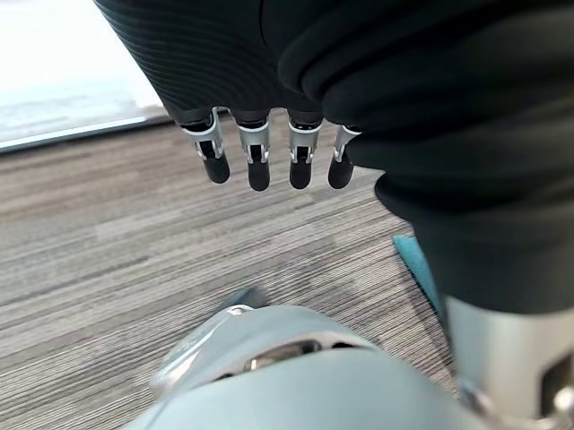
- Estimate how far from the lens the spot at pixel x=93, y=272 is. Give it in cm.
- 54.2 centimetres, roughly.
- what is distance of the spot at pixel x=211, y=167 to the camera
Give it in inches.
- Around 6.3 inches.
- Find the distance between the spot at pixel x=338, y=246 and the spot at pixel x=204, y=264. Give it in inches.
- Around 12.0 inches.
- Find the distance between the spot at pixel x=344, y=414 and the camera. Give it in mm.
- Roughly 105 millimetres.
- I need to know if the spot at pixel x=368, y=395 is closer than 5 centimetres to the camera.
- nope
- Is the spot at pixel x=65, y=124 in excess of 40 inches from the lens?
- nope
